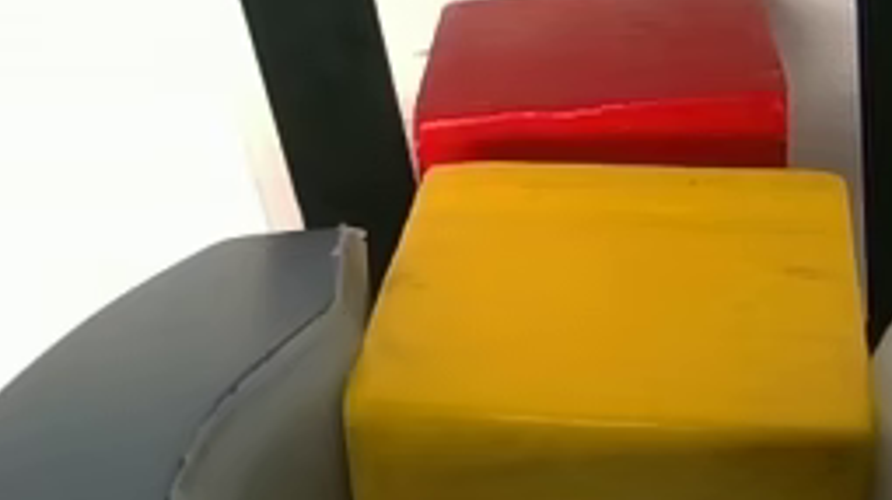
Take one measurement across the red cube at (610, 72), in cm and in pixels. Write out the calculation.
Physical size ~ 4.1 cm
Edge pixels: (424, 74), (781, 71)
Size in pixels = sqrt((781 - 424)**2 + (74 - 71)**2) = 357 px
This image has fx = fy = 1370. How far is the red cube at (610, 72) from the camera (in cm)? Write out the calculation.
Distance = focal length * physical size / size in pixels = 1370 * 4.1 / 357 = 15.7 cm
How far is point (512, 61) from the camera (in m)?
0.16
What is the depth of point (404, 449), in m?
0.11
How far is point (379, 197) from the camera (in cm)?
20.0
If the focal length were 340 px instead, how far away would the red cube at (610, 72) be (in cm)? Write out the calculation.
Distance = focal length * physical size / size in pixels = 340 * 4.1 / 357 = 3.9 cm
